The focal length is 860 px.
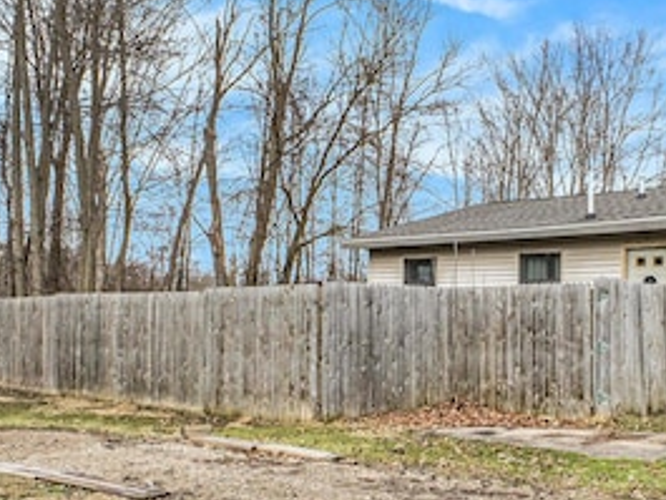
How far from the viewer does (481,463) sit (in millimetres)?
7558

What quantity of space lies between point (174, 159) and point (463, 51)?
8.34 metres

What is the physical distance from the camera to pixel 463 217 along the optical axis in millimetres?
16859

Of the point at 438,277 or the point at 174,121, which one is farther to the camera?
the point at 174,121

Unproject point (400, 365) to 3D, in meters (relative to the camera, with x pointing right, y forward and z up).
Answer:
(0.87, 10.84, -1.45)

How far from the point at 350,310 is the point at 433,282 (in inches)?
212

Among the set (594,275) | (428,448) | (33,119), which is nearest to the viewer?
(428,448)

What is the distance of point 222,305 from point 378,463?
4.54m

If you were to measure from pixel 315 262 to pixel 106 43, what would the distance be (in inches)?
384

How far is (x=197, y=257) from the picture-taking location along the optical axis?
28254 millimetres

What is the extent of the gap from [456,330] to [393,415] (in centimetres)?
140

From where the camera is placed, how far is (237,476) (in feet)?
23.9

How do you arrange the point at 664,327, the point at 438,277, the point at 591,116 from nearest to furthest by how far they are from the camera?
the point at 664,327 < the point at 438,277 < the point at 591,116

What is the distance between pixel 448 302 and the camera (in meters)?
11.2

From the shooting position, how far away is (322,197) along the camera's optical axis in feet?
86.1

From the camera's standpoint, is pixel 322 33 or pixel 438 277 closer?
pixel 438 277

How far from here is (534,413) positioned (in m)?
10.5

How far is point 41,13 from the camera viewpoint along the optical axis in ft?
67.2

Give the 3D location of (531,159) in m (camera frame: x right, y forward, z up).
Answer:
(6.29, 26.74, 2.87)

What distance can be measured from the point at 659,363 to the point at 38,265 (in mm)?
13166

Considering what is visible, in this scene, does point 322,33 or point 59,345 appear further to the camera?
point 322,33

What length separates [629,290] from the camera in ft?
33.7

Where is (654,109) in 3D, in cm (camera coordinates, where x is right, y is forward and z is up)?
(1032, 2647, 456)
